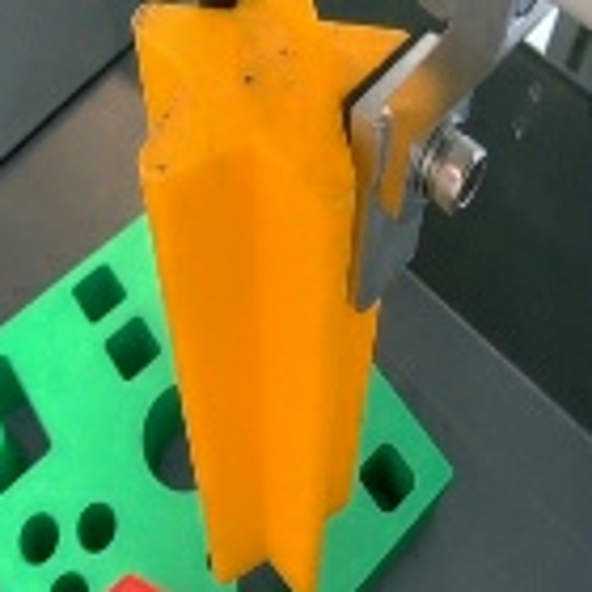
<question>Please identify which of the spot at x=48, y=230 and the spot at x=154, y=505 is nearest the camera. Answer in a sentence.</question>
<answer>The spot at x=154, y=505 is nearer.</answer>
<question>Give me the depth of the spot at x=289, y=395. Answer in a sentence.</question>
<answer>I'd estimate 161 millimetres.</answer>
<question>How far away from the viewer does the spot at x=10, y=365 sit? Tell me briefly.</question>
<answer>Maybe 400 millimetres.</answer>
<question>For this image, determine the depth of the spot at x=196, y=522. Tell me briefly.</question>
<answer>Approximately 362 millimetres.</answer>
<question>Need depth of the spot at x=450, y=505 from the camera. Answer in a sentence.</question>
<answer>It's about 426 millimetres away.</answer>
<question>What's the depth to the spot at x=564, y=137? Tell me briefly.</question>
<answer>Somewhere near 393 millimetres.</answer>
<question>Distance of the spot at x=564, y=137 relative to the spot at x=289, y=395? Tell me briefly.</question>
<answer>294 millimetres</answer>
